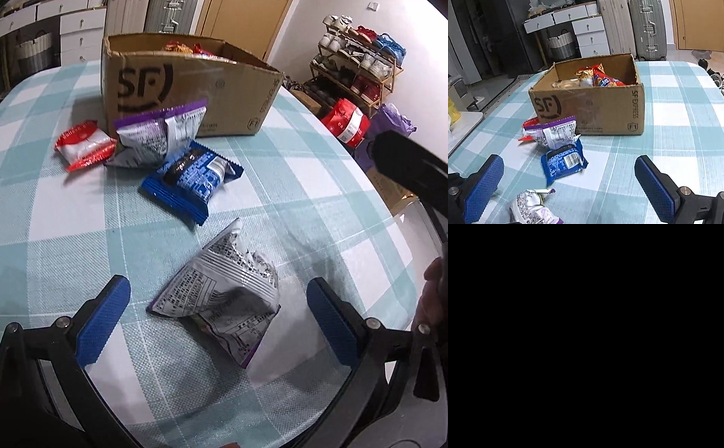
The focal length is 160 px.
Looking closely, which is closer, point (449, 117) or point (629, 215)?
point (629, 215)

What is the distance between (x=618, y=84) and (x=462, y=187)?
0.874 ft

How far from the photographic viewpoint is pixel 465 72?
285.6 cm

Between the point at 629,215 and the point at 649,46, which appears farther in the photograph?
the point at 649,46

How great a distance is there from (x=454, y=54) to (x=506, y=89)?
2.155m

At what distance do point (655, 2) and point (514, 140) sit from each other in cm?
189.9

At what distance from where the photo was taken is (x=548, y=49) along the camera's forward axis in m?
2.190

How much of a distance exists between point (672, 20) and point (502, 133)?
8.825ft

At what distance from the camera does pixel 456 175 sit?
0.572 feet

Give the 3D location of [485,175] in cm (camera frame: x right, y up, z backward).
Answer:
(-5.8, -3.8, -7.5)

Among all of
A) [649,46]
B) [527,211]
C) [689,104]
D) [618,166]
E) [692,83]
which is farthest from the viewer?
[649,46]

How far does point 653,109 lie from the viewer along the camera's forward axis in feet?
1.126

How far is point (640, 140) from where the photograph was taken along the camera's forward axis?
28.5 centimetres

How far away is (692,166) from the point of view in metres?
0.214

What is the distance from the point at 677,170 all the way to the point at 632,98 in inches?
5.52

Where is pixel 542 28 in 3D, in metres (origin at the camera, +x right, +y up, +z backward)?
(-0.557, 1.118, -1.872)

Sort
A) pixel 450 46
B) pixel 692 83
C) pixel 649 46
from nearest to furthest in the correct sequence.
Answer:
1. pixel 692 83
2. pixel 649 46
3. pixel 450 46

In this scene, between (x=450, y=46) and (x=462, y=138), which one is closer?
(x=462, y=138)

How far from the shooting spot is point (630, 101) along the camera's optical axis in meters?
0.249

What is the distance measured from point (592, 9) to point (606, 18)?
21.5 centimetres

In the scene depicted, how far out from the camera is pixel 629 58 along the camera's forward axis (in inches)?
14.13

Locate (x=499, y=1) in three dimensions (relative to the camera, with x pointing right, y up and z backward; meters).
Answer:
(-1.219, 1.662, -1.720)

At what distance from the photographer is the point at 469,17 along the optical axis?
2.066 m
